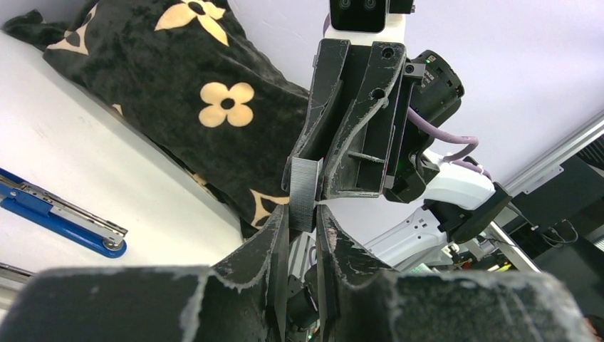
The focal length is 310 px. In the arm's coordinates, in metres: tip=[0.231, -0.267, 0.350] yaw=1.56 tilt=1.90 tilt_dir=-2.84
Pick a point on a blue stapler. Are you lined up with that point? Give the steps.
Blue stapler: pixel (28, 201)
Spot straight below the gripper: (302, 210)
Gap right in the image ≈ -0.191 m
Gap up in the image ≈ 0.205 m
Image right, in the arm's axes = (cos(yaw), sin(yaw)) = (cos(1.56), sin(1.56)) = (0.011, 1.000)
Image up, in the arm's axes = (-sin(yaw), cos(yaw)) = (-1.000, 0.011)
Move = gap right · image right + gap up · image up = -0.191 · (0.011, 1.000) + 0.205 · (-1.000, 0.011) = (-0.207, -0.189) m
New position = tip + move = (0.231, -0.267) + (-0.207, -0.189) = (0.024, -0.456) m
Length of the move = √((-0.207)² + (-0.189)²) = 0.280 m
Lined up (within 0.02 m)? 0.280 ≥ 0.02, so no
